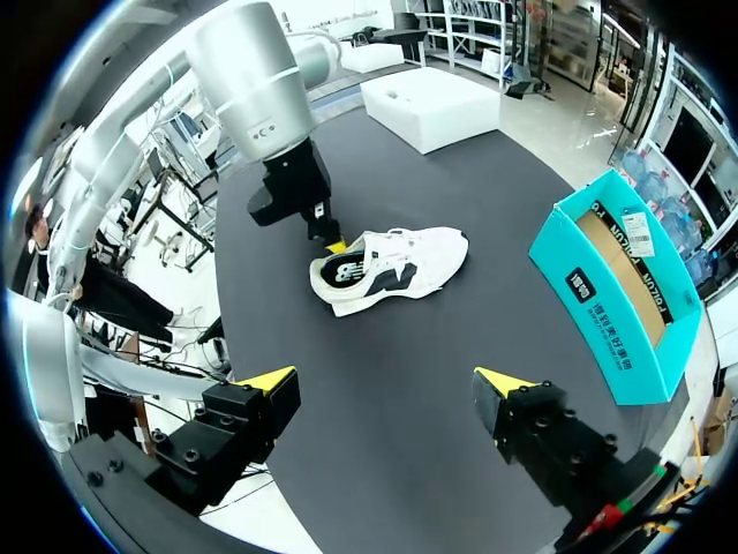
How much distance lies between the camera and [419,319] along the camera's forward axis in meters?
0.429

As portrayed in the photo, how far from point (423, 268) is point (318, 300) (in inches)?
8.68

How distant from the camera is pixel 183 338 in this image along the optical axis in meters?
1.440

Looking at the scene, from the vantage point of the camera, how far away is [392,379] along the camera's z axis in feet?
1.292

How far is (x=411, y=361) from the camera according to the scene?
15.77 inches

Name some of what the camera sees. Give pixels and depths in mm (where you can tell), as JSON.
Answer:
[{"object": "shoebox", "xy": [627, 289]}, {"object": "shoe", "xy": [397, 262], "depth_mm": 392}]

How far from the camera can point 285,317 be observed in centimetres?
47.5

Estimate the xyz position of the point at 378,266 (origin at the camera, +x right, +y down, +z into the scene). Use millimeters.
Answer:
(-12, -28, 377)

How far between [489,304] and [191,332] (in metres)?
2.048

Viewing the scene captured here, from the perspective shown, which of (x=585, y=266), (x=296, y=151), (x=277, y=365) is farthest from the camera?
(x=277, y=365)

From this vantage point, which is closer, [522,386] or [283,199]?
[522,386]

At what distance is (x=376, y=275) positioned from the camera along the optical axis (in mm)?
383

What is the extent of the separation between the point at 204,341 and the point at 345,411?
0.871m

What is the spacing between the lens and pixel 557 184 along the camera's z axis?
1.642ft

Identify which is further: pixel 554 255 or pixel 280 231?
pixel 280 231

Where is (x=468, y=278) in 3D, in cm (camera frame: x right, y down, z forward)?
(15.7, -1.0, 44.3)

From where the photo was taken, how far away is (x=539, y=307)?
0.395 meters

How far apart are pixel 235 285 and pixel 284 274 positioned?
0.156 metres
